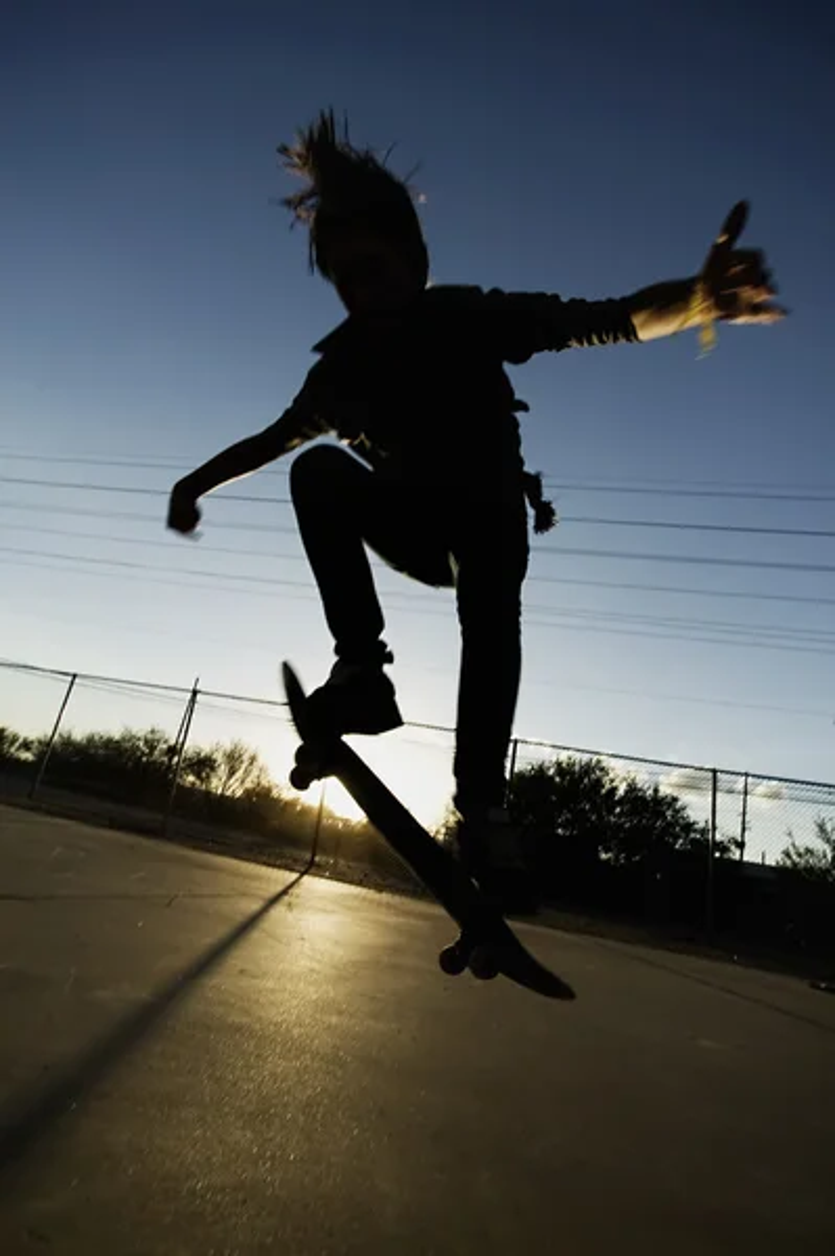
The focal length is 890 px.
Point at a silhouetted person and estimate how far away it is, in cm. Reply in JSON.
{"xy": [438, 453], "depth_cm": 166.1}
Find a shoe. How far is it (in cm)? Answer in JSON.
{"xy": [497, 859], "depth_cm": 151.3}
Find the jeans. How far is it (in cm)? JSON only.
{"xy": [438, 562], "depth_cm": 172.9}
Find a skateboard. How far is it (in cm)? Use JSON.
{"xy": [421, 857], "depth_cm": 151.5}
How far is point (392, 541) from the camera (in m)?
1.703
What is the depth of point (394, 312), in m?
1.760
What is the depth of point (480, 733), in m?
1.592
